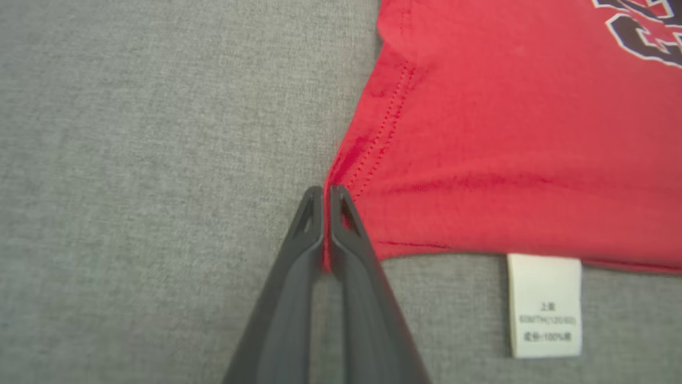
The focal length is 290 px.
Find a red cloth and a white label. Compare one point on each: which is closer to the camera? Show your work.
Red cloth: at (519, 147), depth ≈ 12.1 cm
White label: at (545, 275), depth ≈ 9.7 cm
Depths: 9.7 < 12.1
Closer: white label
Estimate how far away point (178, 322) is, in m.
0.086
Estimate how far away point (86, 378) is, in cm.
7.9
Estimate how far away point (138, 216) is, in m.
0.095
